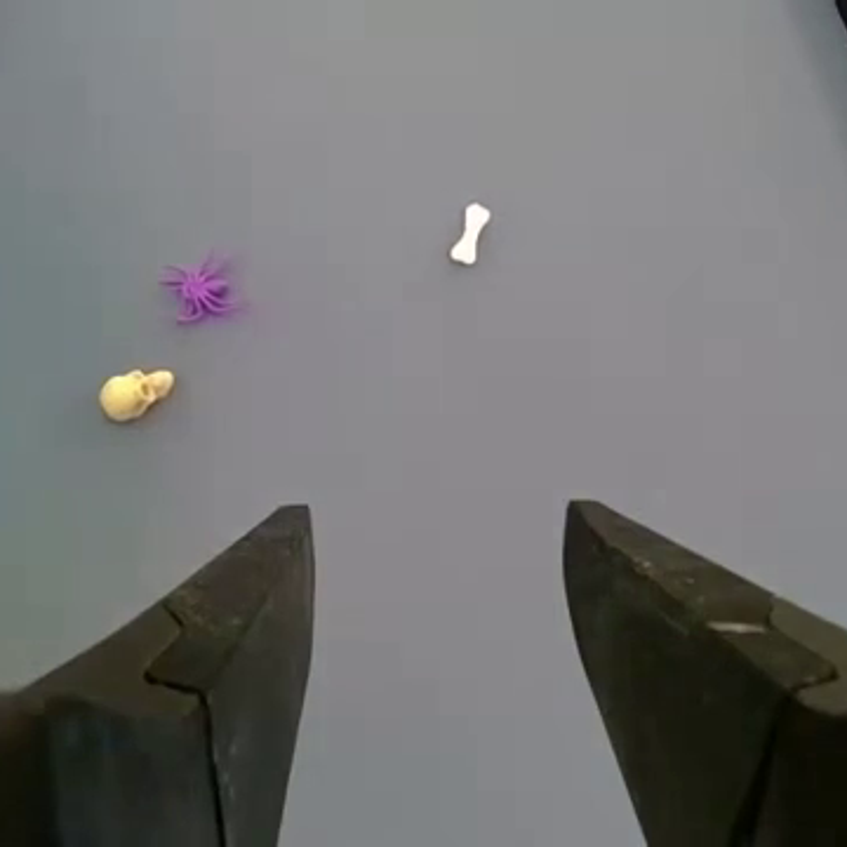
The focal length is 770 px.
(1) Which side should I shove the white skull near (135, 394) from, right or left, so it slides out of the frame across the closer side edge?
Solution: right
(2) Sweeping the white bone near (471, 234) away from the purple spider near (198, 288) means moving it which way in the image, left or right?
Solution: right
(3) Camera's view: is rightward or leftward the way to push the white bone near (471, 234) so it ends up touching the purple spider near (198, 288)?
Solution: leftward
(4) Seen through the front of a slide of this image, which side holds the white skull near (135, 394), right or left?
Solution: left
